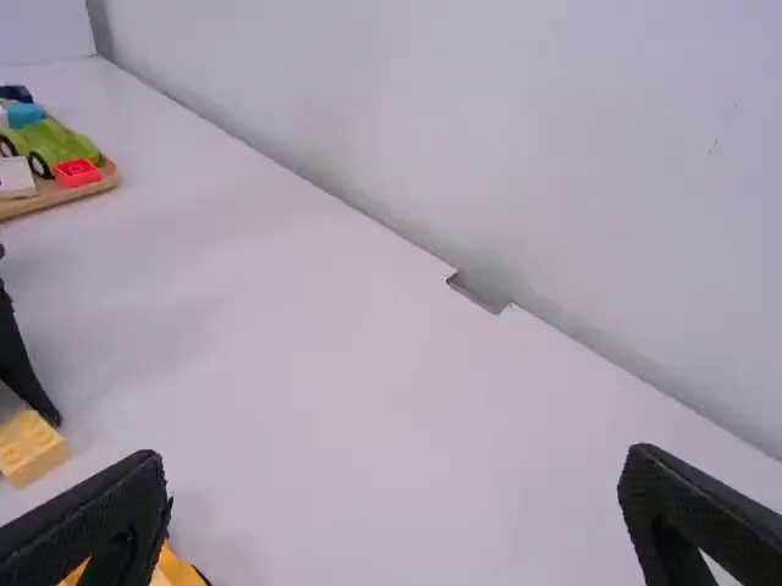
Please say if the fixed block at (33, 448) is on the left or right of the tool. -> left
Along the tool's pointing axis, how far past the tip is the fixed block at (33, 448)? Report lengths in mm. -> 141 millimetres
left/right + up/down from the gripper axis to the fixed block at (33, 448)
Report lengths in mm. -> left: 212 millimetres; down: 128 millimetres
